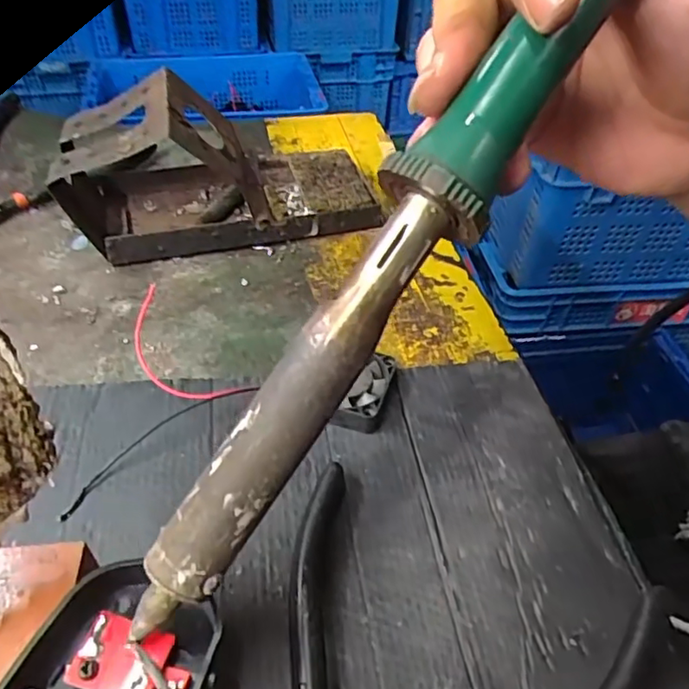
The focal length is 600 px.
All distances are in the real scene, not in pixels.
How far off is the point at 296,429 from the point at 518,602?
0.113m

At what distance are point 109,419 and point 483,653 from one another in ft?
0.566

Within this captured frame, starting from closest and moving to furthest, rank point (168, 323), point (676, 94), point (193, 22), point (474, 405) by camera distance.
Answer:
point (676, 94) < point (474, 405) < point (168, 323) < point (193, 22)

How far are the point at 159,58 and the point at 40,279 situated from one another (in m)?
1.567

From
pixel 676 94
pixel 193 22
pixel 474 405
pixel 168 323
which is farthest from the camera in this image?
pixel 193 22

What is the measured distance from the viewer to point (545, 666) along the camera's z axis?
0.194 meters

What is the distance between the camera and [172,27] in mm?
1612

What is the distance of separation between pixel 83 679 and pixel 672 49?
23.6 cm

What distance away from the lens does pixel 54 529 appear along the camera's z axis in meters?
0.219

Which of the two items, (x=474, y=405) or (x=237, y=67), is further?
(x=237, y=67)

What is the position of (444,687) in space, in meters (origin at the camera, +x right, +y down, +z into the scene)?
(0.031, 0.108, 0.189)

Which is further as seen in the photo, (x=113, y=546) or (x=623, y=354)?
(x=623, y=354)

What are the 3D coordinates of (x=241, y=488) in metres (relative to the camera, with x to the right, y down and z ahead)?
(-0.026, 0.037, 0.154)

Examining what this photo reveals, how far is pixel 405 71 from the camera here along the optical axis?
183.6 cm

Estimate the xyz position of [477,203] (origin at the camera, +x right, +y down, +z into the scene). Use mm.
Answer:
(33, -35, 152)

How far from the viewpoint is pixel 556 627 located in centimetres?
20.3

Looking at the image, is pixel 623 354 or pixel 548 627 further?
pixel 623 354

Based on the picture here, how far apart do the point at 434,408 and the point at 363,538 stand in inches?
2.75

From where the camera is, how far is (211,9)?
1623mm

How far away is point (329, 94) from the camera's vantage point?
179.8cm

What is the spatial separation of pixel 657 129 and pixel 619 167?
18mm

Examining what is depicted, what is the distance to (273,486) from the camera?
15.6 cm

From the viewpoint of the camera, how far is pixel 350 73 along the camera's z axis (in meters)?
1.772
